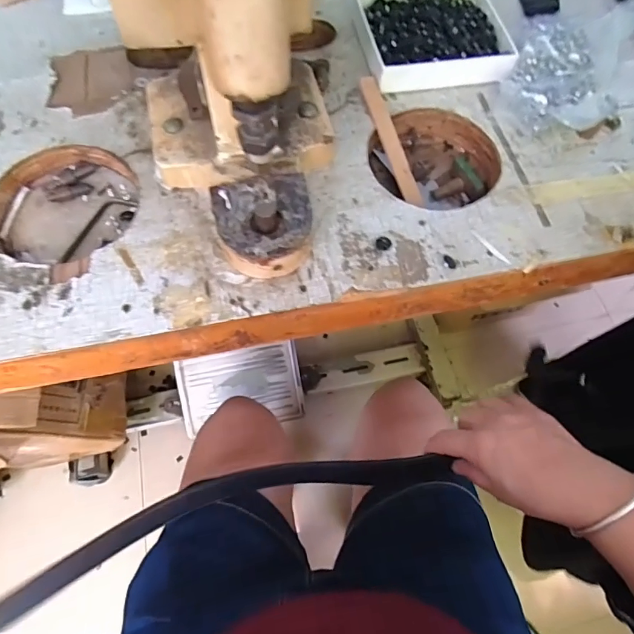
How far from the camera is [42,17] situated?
1.451 feet

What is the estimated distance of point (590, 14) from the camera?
459 mm

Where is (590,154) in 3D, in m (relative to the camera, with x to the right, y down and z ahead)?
(0.244, -0.145, 0.398)

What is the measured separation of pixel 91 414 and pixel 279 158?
660mm

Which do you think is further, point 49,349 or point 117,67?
point 117,67

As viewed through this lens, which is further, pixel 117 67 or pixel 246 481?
pixel 246 481

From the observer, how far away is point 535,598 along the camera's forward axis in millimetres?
882

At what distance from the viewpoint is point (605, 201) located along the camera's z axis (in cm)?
37.4

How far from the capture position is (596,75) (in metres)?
0.407

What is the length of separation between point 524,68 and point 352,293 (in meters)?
0.280

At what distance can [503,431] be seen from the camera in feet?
1.016

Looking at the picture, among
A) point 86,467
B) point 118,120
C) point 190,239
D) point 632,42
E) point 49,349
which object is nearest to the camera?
point 49,349

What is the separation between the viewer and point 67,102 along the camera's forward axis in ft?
1.297

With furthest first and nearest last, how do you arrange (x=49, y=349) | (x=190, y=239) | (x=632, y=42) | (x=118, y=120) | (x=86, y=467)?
(x=86, y=467) > (x=632, y=42) > (x=118, y=120) > (x=190, y=239) > (x=49, y=349)

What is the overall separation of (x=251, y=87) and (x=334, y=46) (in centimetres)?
30.1

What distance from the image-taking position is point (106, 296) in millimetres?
317

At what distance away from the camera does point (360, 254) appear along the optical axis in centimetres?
34.3

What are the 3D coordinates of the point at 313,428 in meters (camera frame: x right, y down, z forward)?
(-0.007, 0.248, 0.996)

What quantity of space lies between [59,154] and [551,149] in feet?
1.403

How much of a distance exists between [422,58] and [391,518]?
447mm

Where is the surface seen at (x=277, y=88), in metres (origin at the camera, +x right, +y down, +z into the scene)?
(-0.018, -0.107, 0.209)

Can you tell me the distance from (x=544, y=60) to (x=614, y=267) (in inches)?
8.20
